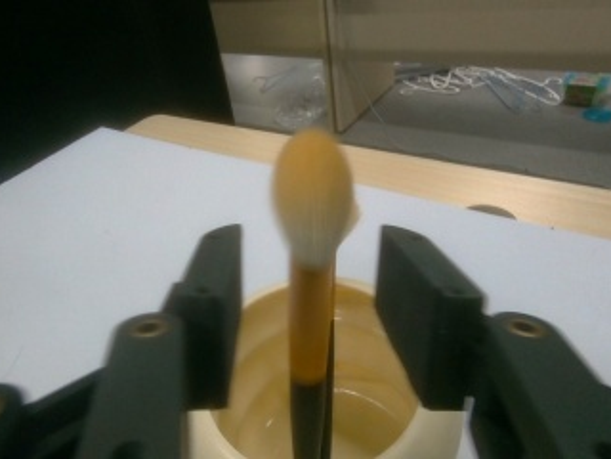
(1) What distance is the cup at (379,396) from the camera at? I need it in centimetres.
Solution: 22.0 centimetres
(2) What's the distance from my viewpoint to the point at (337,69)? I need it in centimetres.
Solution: 176.6 centimetres
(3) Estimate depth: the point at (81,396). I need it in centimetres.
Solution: 6.1 centimetres
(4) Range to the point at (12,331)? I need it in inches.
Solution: 12.3 inches
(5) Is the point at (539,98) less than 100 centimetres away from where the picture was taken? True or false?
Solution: false
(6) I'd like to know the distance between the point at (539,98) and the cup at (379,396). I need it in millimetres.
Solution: 2205 millimetres
